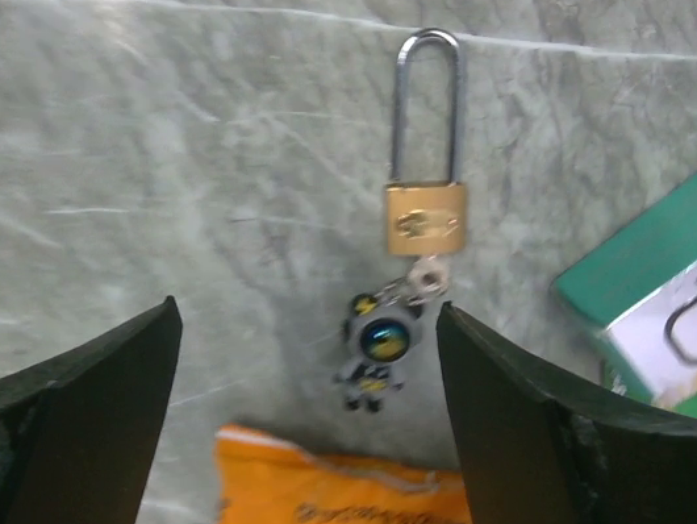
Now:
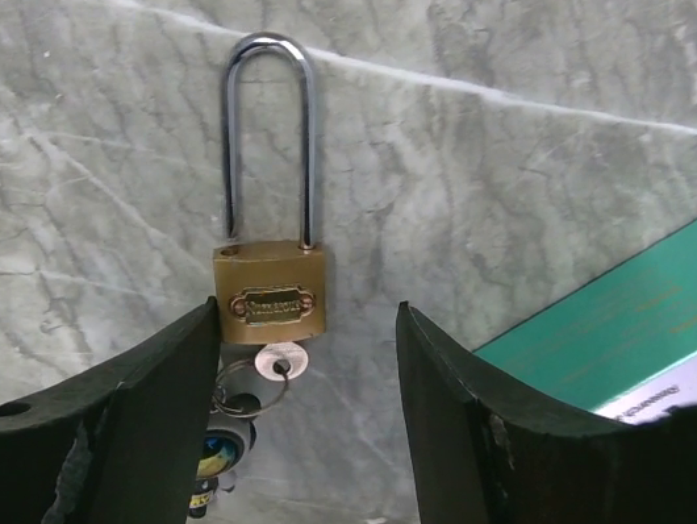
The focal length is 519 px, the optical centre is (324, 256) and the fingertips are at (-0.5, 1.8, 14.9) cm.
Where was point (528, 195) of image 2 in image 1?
[618, 123]
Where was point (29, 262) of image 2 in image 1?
[255, 210]
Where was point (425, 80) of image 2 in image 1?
[534, 46]
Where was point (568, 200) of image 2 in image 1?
[650, 124]
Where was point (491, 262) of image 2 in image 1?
[595, 179]
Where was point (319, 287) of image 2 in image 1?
[461, 212]
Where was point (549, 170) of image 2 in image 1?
[632, 102]
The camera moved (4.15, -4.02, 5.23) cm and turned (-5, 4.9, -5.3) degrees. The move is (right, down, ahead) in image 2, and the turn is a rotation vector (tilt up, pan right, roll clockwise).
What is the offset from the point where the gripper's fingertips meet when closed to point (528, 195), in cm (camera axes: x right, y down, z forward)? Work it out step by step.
Match in image 1: (618, 123)
Lens distortion: small
Without the rotation = (618, 123) rotated by (5, -4.9, 5.3) degrees = (581, 106)
Disparity in y = 106 - 195 = -89 px
Pixels from centre = 106 - 256 = -150 px
Depth = (focal length * move down - pixels from centre * move ahead) / disparity = (519 * (-4.02) - (-150) * 5.23) / (-89) = (-2086.38 - (-784.5)) / (-89) = -1301.88 / (-89) = 14.6 cm
Right of the camera = (x - centre x) * depth / focal length = (528 - 324) * 14.6 / 519 = 5.7 cm
Down from the camera = (y - centre y) * depth / focal length = (195 - 256) * 14.6 / 519 = -1.7 cm
Offset = (right, down, depth) - fingertips = (5.7, -1.7, 14.6) - (-0.5, 1.8, 14.9) = (6.2, -3.5, -0.3) cm
Between the fingers? no
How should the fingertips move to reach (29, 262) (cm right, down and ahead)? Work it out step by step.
Match in image 1: (255, 210)
Lens distortion: small
Without the rotation = (255, 210) rotated by (5, -4.9, 5.3) degrees = (215, 154)
Disparity in x = 215 - 29 = 186 px
Pixels from centre = 215 - 324 = -109 px
Depth = (focal length * move right - pixels from centre * move ahead) / disparity = (519 * 4.15 - (-109) * 5.23) / 186 = (2153.85 - (-570.07)) / 186 = 2723.92 / 186 = 14.6 cm
Right of the camera = (x - centre x) * depth / focal length = (29 - 324) * 14.6 / 519 = -8.3 cm
Down from the camera = (y - centre y) * depth / focal length = (262 - 256) * 14.6 / 519 = 0.2 cm
Offset = (right, down, depth) - fingertips = (-8.3, 0.2, 14.6) - (-0.5, 1.8, 14.9) = (-7.8, -1.6, -0.3) cm
Between the fingers? no
